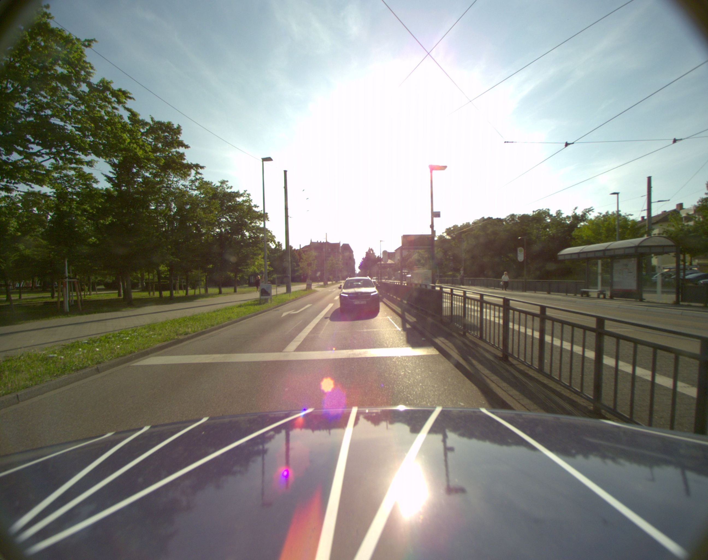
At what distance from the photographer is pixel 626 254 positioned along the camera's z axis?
1125 cm

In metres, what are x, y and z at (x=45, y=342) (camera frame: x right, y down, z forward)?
(-7.85, 1.51, 6.29)

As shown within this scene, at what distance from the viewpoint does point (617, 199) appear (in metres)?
22.5

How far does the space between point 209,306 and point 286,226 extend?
441 inches

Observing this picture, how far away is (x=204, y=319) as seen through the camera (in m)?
9.61

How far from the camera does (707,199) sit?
98.4 ft

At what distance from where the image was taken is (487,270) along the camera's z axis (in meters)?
47.9

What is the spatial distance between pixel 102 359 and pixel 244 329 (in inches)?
150

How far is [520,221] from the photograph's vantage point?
124ft

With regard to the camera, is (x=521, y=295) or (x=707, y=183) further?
(x=707, y=183)

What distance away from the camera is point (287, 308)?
1454cm

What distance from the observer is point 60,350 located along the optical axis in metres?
5.68

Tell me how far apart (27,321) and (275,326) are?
31.2 feet

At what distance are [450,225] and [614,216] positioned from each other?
33.1 metres

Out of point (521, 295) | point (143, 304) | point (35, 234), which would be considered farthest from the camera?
point (521, 295)

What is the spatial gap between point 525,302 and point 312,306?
40.9ft

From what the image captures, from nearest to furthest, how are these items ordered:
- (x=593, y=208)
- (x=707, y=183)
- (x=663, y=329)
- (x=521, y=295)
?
1. (x=663, y=329)
2. (x=521, y=295)
3. (x=707, y=183)
4. (x=593, y=208)

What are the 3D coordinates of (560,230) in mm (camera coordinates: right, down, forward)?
(34850, -8906, 42206)

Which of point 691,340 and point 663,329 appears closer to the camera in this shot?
point 691,340

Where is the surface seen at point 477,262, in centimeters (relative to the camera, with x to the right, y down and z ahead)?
(2229, -359, 4523)

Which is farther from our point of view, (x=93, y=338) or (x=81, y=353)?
(x=93, y=338)

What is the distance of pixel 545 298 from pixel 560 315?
6378 millimetres

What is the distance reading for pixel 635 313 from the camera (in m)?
9.82
